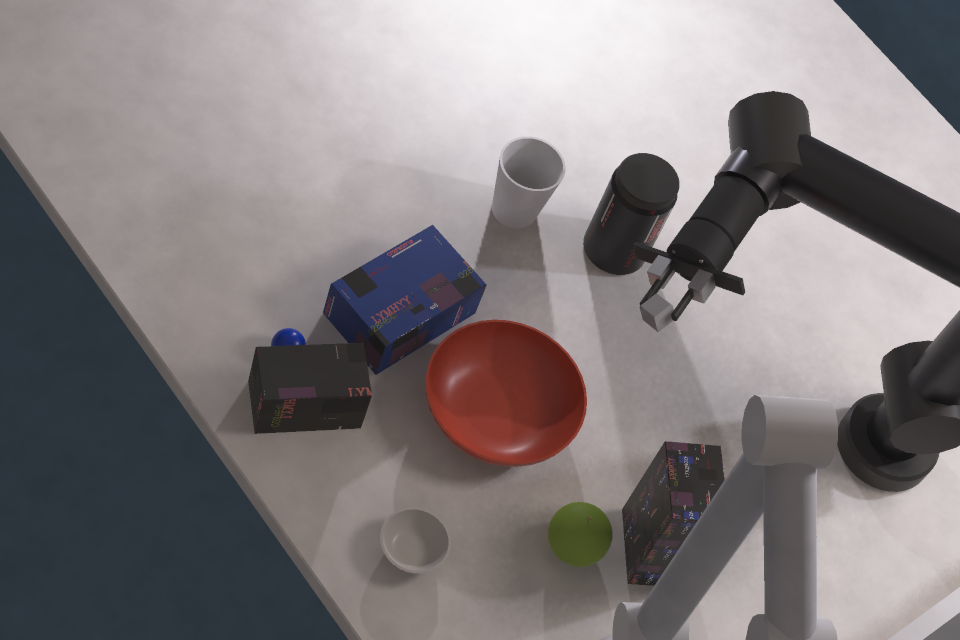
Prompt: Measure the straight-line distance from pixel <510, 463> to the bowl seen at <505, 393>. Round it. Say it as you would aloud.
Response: Thirteen centimetres

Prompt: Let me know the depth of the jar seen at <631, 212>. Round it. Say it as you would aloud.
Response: Two hundred nineteen centimetres

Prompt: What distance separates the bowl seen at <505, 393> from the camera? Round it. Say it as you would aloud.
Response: Two hundred seventeen centimetres

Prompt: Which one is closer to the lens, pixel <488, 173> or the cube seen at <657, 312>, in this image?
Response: The cube seen at <657, 312>

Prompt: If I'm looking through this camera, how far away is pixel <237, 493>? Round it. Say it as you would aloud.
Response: Three hundred five centimetres

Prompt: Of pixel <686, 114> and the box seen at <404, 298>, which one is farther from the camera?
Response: Pixel <686, 114>

